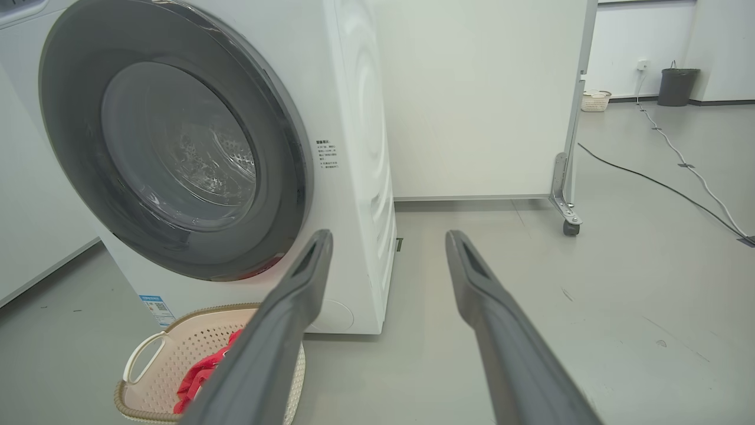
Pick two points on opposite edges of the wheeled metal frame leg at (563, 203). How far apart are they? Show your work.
Real size: about 27.3 cm
Opposite edges: (555, 160), (570, 235)
Apparent size = sqrt((570 - 555)^2 + (235 - 160)^2) = 76 px
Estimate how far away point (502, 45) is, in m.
0.849
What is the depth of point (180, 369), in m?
0.606
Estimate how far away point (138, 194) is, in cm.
51.3
